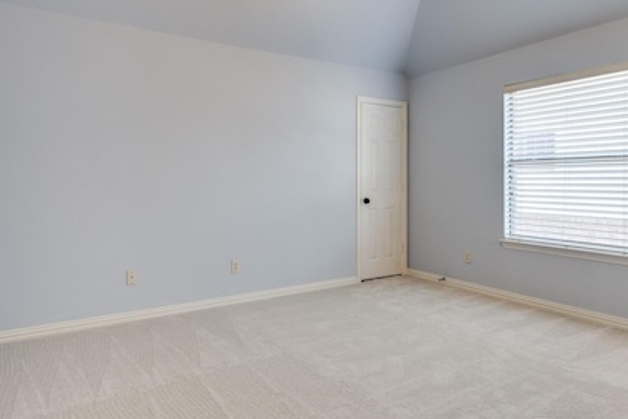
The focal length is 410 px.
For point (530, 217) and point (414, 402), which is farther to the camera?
point (530, 217)

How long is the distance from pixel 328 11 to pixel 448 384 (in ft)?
11.1

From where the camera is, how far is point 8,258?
10.4ft

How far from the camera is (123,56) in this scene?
136 inches

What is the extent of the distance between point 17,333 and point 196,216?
157cm

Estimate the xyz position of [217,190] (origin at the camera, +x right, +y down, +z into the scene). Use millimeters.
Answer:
(-920, -196, 3987)

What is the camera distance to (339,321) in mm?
3565

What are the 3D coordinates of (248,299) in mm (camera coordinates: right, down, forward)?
(-640, 875, 4155)

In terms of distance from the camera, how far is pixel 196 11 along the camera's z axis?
353cm

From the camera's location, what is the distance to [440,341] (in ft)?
10.1

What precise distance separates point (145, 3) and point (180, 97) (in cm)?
80

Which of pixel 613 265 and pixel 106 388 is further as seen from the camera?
pixel 613 265

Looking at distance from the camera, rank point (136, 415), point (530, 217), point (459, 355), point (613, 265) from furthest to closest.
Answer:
point (530, 217) > point (613, 265) > point (459, 355) > point (136, 415)

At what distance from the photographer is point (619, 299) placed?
3.34 metres

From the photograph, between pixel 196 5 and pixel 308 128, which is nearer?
pixel 196 5

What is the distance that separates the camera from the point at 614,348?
2918 mm

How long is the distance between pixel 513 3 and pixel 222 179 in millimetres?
3118

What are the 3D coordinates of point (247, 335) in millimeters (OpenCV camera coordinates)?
(-512, 957, 3267)

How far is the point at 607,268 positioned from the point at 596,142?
106cm

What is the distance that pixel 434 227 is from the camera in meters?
4.89

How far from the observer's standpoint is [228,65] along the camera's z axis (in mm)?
3954

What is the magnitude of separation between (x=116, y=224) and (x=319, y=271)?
6.92 ft

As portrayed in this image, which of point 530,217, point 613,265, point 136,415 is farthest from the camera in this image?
point 530,217
